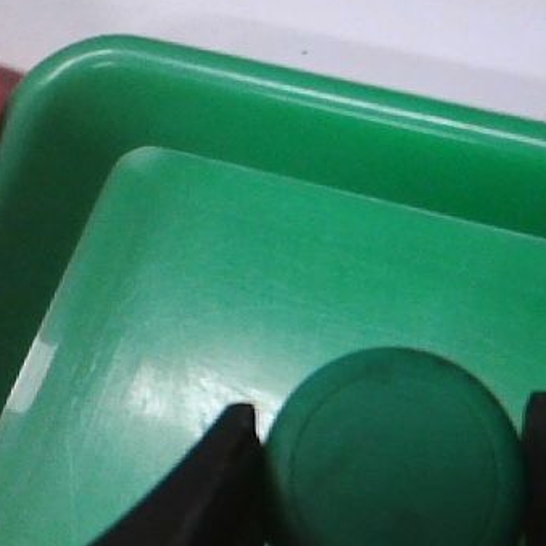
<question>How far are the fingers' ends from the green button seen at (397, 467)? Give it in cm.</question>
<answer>roughly 0.6 cm</answer>
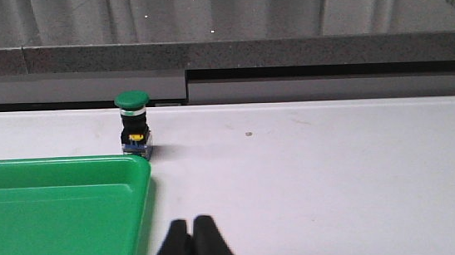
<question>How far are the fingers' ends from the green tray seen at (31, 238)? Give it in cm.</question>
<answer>roughly 30.1 cm</answer>
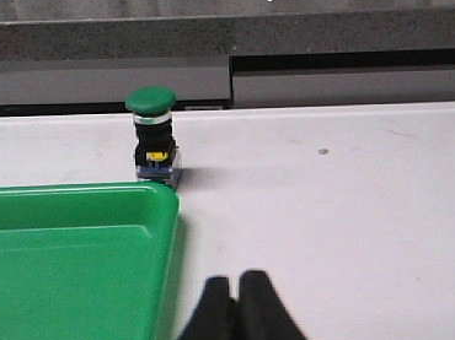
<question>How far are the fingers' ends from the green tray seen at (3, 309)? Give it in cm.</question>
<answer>roughly 29.9 cm</answer>
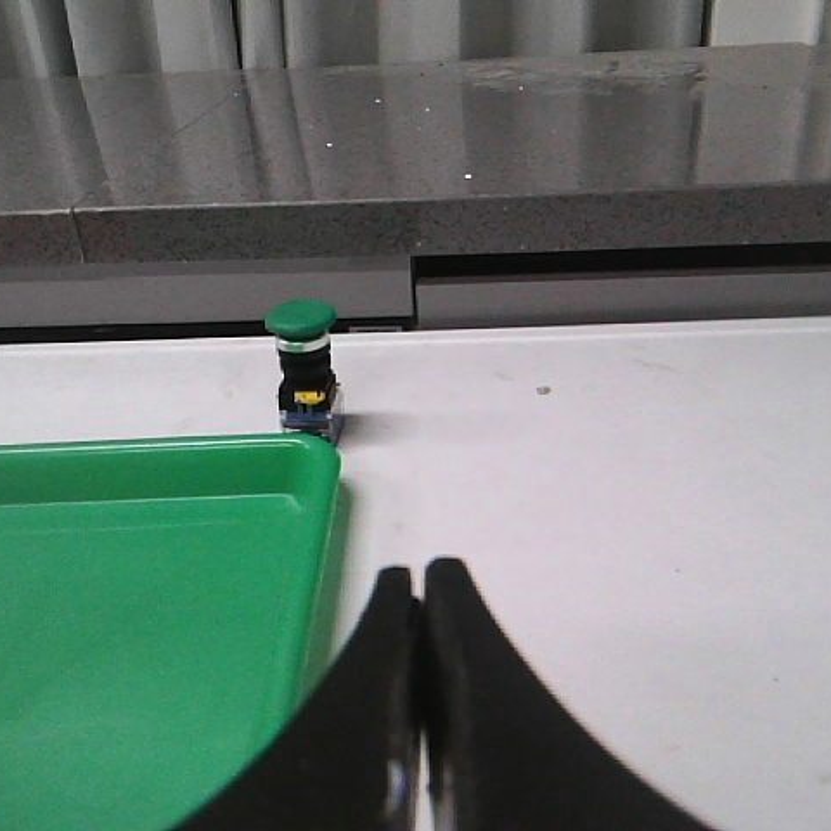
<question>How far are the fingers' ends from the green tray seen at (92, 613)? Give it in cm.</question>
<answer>roughly 29.9 cm</answer>
